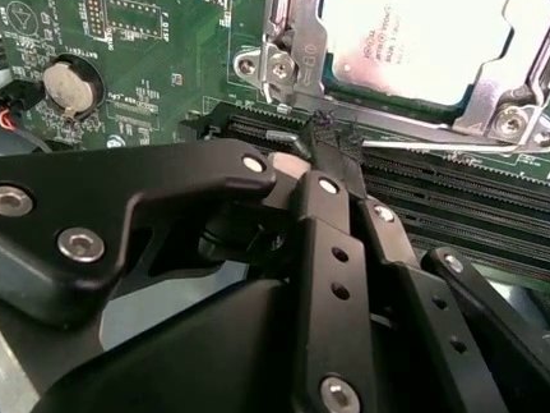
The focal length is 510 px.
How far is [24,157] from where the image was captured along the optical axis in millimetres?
82

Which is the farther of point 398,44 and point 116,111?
point 116,111

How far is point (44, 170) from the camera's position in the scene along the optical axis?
0.268 ft

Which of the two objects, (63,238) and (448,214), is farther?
(448,214)

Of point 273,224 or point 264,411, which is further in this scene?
point 273,224

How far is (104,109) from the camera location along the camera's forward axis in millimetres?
193

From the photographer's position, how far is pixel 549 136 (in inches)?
5.82

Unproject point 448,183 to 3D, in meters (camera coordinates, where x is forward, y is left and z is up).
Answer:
(0.166, -0.057, 0.008)

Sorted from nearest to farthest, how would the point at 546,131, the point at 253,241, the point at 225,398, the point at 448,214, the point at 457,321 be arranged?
the point at 225,398, the point at 457,321, the point at 253,241, the point at 546,131, the point at 448,214

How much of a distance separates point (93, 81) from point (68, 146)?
0.141ft

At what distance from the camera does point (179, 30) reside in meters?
0.162

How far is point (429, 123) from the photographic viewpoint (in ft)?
0.496

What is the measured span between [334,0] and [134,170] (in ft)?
0.251

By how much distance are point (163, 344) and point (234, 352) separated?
0.010 meters

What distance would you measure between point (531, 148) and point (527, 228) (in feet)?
0.101

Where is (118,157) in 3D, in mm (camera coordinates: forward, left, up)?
(94, 29, 9)

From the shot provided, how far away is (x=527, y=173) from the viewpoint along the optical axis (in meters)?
0.158

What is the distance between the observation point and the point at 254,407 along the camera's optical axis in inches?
2.62

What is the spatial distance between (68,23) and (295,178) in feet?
0.346

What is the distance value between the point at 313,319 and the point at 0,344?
4.2 centimetres

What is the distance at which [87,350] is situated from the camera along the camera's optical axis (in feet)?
0.227

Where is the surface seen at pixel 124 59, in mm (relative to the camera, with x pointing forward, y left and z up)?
(175, 52, 51)

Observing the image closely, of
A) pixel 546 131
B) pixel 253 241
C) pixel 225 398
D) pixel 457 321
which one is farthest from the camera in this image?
pixel 546 131
